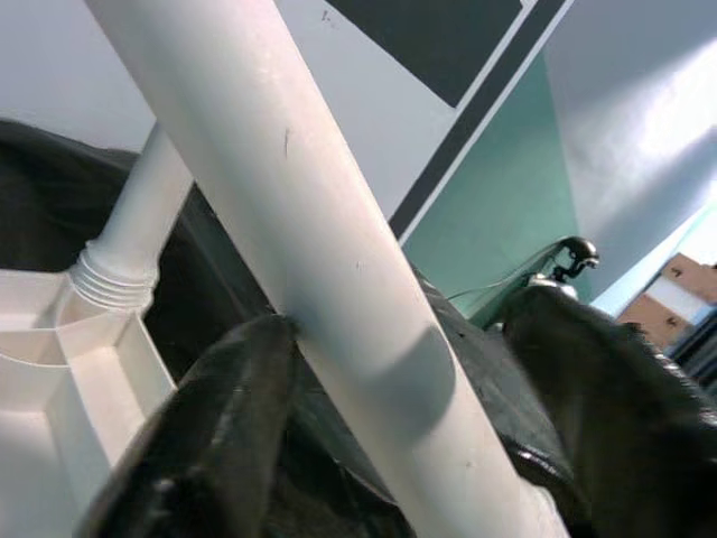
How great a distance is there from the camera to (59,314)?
27.8cm

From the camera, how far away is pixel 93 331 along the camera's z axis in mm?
278

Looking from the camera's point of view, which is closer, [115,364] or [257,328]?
[257,328]

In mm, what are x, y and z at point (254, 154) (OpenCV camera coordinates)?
(-21, -23, 88)

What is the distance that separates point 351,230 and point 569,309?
46 mm

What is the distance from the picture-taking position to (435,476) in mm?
101

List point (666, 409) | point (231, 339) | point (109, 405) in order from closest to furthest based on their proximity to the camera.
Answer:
1. point (666, 409)
2. point (231, 339)
3. point (109, 405)

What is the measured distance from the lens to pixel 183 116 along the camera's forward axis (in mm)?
89

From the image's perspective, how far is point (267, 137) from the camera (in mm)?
87

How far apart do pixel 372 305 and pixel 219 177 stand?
0.135 ft

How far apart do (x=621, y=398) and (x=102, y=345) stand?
29.1cm

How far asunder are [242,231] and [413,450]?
61mm

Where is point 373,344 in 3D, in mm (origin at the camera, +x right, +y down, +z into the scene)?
(3, 15, 94)

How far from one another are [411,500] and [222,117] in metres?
0.094

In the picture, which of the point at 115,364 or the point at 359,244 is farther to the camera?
the point at 115,364

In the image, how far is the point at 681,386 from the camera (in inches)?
2.50

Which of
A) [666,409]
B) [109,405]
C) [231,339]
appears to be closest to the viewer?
[666,409]

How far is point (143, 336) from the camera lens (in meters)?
0.289

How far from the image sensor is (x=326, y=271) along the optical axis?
0.303 ft

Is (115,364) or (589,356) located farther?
(115,364)

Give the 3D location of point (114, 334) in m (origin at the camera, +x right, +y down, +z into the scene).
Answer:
(-0.157, 0.040, 0.284)

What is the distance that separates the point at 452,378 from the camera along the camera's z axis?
10.2 centimetres
